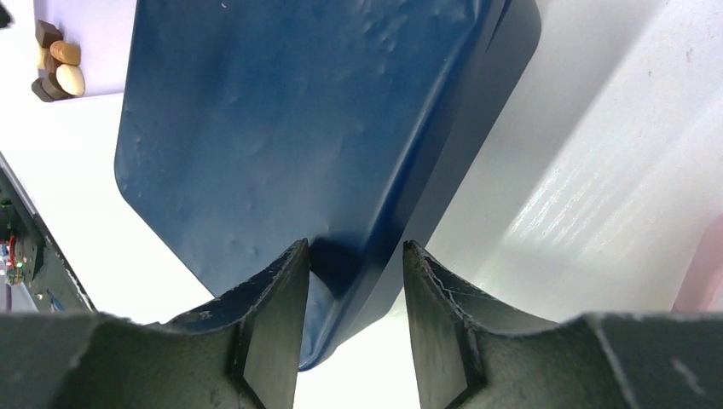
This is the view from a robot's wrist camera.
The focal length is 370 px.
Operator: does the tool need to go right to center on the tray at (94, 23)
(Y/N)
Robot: N
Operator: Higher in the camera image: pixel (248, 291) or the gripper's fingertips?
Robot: In the camera image, the gripper's fingertips appear higher than pixel (248, 291).
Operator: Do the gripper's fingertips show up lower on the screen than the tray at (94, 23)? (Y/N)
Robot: Y.
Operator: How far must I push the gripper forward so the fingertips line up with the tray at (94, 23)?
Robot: About 11.2 inches along the axis.
